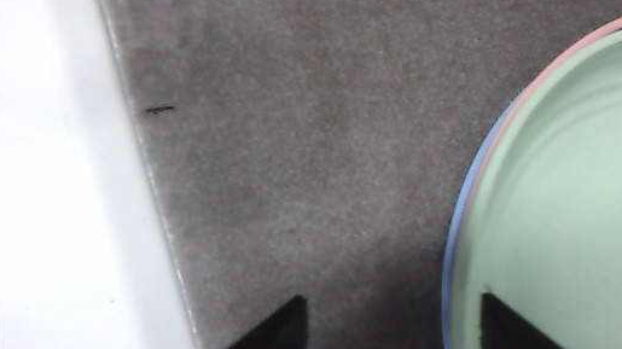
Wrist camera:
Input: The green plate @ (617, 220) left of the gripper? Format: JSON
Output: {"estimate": false}
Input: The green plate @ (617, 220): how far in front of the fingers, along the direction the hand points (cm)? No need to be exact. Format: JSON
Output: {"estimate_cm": 8}
